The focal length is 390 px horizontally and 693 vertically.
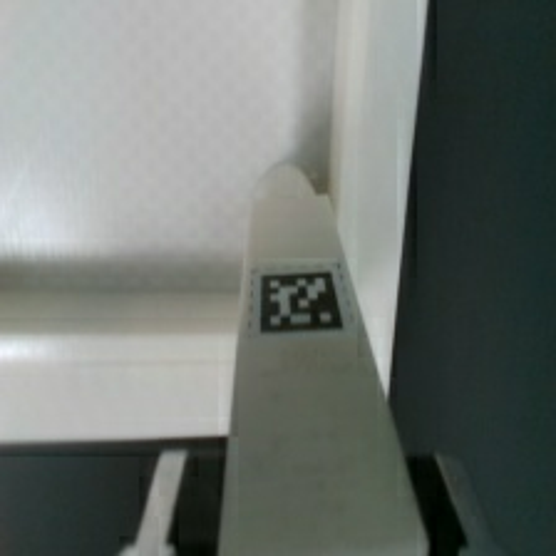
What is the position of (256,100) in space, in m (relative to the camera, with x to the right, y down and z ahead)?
(-0.011, -0.042, 0.168)

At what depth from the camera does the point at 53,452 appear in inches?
7.90

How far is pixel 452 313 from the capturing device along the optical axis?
7.77 inches

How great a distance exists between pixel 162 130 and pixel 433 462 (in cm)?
13.2

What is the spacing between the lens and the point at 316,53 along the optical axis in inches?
6.51

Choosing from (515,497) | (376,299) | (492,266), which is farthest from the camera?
(515,497)

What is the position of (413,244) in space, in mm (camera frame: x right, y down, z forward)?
(63, -8, 188)

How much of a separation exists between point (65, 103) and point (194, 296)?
0.070m

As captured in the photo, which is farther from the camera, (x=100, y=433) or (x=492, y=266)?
(x=492, y=266)

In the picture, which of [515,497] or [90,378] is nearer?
[90,378]

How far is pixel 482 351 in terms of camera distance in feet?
0.667

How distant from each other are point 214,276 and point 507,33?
0.469 ft

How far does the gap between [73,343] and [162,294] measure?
0.038 meters

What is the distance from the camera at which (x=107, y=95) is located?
0.538 ft

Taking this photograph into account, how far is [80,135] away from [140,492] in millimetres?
108

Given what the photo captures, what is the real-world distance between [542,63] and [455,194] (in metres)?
0.048

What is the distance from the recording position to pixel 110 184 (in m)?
0.172

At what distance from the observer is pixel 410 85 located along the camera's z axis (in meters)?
0.144

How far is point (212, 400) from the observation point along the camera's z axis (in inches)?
6.67

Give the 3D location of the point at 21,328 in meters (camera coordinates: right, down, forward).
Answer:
(-0.110, 0.013, 0.165)

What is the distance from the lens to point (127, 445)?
0.203 m

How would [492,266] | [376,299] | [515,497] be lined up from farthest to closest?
[515,497] > [492,266] > [376,299]
